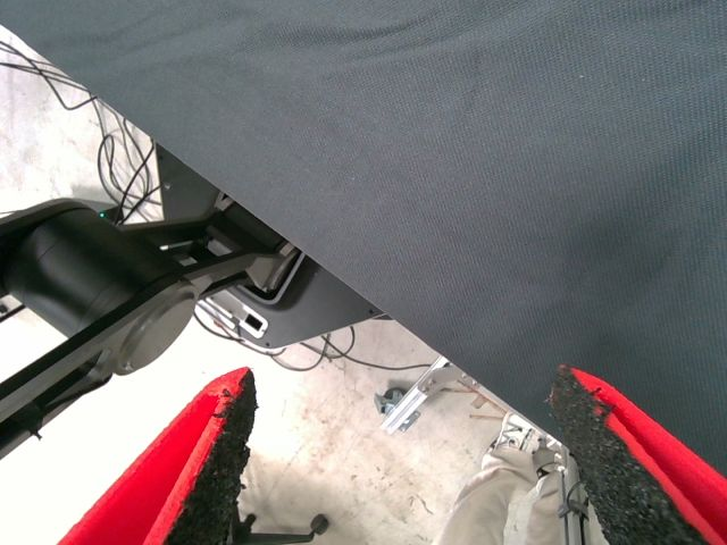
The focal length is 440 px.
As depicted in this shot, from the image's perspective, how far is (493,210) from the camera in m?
0.152

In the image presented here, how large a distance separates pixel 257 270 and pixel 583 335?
2.260 feet

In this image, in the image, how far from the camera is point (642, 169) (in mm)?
133

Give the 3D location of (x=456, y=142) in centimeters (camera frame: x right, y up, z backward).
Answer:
(3.0, 4.7, -14.8)

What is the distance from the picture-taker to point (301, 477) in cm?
177.2

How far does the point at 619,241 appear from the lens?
14.2 cm

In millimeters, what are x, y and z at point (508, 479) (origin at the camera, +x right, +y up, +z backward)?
(380, -532, -1161)

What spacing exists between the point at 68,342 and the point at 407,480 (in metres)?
1.421

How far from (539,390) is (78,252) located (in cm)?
46.8

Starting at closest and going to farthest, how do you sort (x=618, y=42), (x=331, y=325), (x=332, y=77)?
(x=618, y=42), (x=332, y=77), (x=331, y=325)

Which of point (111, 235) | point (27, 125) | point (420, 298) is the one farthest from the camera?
point (27, 125)

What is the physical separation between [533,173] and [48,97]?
5.865 feet

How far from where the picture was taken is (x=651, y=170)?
132mm

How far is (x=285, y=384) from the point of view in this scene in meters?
1.578

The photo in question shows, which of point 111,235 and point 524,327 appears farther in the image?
point 111,235

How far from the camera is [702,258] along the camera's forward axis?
0.445 ft

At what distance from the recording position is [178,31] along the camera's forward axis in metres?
0.164

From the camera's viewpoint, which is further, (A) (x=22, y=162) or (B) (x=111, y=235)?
(A) (x=22, y=162)

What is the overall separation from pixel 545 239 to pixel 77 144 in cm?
173.7

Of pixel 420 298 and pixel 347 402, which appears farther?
pixel 347 402

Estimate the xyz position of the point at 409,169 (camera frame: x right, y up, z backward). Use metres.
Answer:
(0.015, 0.040, -0.157)

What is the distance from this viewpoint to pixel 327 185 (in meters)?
0.169

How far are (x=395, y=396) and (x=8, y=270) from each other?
3.542 ft
